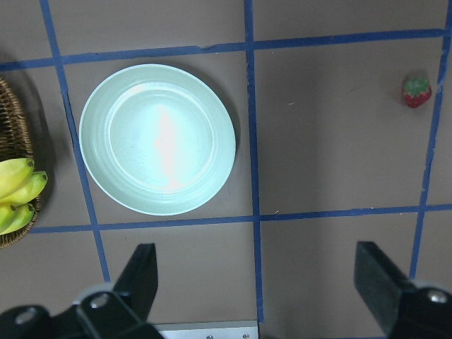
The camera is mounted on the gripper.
Q1. Is the mint-green plate at (157, 138)'s pixel x-coordinate less than half the image width?
(a) no (b) yes
A1. (b)

Q2. Would the horizontal pixel coordinate of the centre be larger than that of the strawberry at (417, 92)?
(a) yes (b) no
A2. (b)

